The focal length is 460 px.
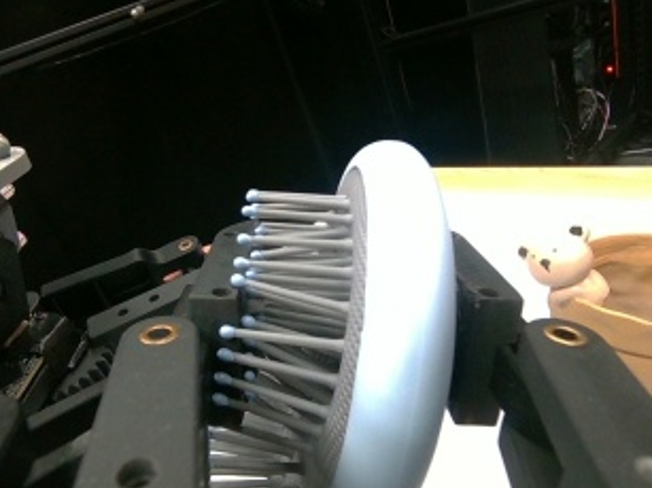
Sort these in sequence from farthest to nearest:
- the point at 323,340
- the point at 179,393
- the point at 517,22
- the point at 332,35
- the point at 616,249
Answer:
the point at 332,35
the point at 517,22
the point at 616,249
the point at 323,340
the point at 179,393

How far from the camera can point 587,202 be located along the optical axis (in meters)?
0.44

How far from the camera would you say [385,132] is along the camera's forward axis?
1519 millimetres

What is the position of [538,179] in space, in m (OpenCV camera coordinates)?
(0.230, -0.070, 0.516)

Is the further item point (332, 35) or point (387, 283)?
point (332, 35)

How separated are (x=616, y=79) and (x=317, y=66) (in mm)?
1132

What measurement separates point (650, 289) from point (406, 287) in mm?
231

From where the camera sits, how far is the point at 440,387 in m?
0.07

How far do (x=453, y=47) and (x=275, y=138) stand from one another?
0.56m

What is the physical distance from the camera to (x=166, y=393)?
59 mm

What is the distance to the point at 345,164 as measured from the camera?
5.015ft

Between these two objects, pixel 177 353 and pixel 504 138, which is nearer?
pixel 177 353

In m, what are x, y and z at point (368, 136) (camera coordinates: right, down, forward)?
(0.140, -0.359, 1.563)

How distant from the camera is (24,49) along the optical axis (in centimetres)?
89.7

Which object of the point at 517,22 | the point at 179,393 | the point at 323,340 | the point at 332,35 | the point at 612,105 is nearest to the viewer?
the point at 179,393

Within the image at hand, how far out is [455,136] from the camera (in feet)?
4.75

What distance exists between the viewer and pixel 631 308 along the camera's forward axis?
250 mm

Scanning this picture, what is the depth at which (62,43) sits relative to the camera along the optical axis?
3.048 ft

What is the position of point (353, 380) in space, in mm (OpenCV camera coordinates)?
(4, 21, 70)

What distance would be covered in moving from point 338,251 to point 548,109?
163.6 cm

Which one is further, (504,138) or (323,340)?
(504,138)

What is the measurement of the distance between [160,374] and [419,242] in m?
0.04

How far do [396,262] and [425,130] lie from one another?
1514mm
